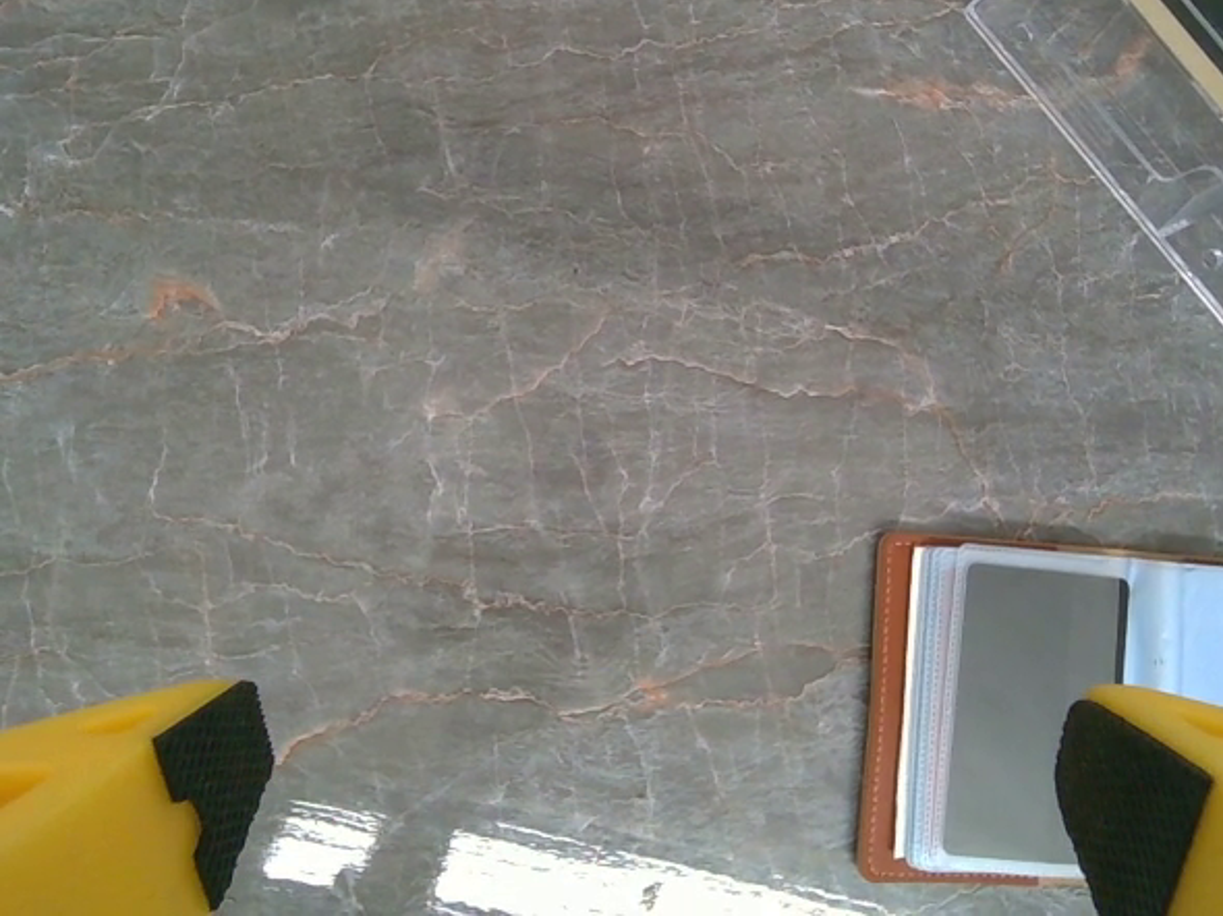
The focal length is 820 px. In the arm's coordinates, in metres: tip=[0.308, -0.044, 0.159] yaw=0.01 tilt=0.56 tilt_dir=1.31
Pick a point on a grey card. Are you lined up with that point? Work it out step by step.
Grey card: pixel (1043, 631)
Where the gripper would land: (586, 579)
Offset right in the image: about 0.137 m
Offset up in the image: about -0.017 m
Image right, in the arm's axes = (cos(yaw), sin(yaw)) = (cos(0.01), sin(0.01)) = (1.000, 0.010)
Image up, in the arm's axes = (-sin(yaw), cos(yaw)) = (-0.010, 1.000)
Move = offset right * image right + offset up * image up = 0.137 * (1.000, 0.010) + (-0.017) * (-0.010, 1.000) = (0.137, -0.016) m
Goal = tip + move = (0.308, -0.044) + (0.137, -0.016) = (0.445, -0.060) m
Distance to move = sqrt(0.137^2 + (-0.016)^2) = 0.138 m
Lined up (within 0.02 m)? 0.138 >= 0.02, so no
